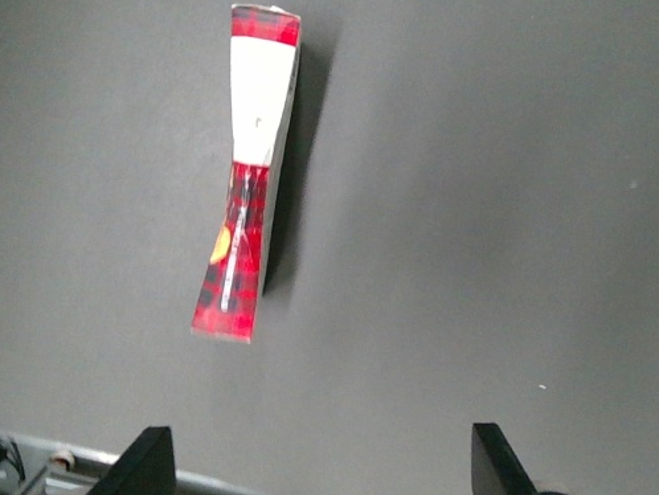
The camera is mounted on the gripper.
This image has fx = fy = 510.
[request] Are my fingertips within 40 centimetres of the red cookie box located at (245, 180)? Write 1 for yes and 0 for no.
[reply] 1
